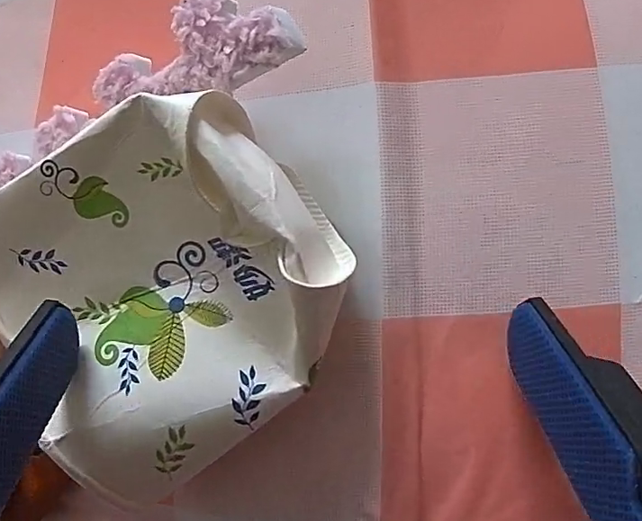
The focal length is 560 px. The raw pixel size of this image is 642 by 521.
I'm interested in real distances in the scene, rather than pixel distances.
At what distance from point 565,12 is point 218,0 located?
0.285 ft

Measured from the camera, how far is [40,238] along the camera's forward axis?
0.115 metres

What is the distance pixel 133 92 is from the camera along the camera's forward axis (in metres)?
0.130

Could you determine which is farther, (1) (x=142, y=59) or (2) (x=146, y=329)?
(1) (x=142, y=59)

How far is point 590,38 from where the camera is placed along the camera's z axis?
4.61 inches

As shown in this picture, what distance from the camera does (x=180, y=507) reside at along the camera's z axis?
5.54 inches

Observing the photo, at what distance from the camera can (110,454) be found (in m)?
0.108

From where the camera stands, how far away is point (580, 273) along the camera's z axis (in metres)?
0.118

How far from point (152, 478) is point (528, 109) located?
0.391 feet

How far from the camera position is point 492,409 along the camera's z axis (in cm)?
12.2

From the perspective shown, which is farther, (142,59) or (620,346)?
(142,59)

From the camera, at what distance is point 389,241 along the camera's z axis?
129mm

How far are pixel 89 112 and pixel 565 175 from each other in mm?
135

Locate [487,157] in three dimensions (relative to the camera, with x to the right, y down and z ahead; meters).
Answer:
(0.039, -0.023, 0.124)

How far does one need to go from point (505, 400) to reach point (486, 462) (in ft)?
0.051

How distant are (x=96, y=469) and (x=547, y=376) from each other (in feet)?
0.308

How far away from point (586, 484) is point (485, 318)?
50 mm

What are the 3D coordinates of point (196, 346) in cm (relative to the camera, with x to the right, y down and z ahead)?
(-2.6, 1.9, 11.3)

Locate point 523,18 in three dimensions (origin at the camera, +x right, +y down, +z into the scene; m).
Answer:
(0.051, -0.058, 0.121)

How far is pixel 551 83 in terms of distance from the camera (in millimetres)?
120
